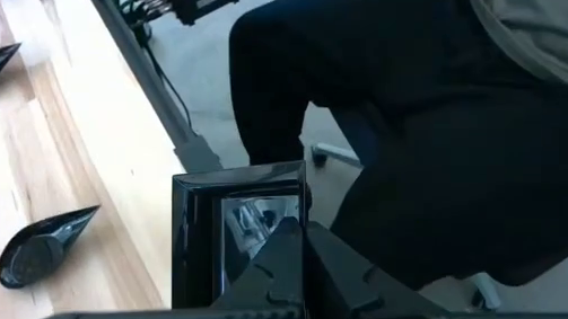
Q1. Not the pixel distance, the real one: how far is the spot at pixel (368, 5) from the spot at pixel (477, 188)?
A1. 33.6 cm

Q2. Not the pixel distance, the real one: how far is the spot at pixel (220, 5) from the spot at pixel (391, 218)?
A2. 47.6 cm

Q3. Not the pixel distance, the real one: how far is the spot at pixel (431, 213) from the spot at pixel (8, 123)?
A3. 49.5 cm

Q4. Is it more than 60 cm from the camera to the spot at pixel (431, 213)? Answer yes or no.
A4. No

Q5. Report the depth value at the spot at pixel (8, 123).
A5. 35.8 cm

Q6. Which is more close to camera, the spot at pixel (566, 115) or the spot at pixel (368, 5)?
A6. The spot at pixel (566, 115)

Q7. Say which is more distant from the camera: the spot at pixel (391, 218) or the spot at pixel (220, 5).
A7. The spot at pixel (220, 5)

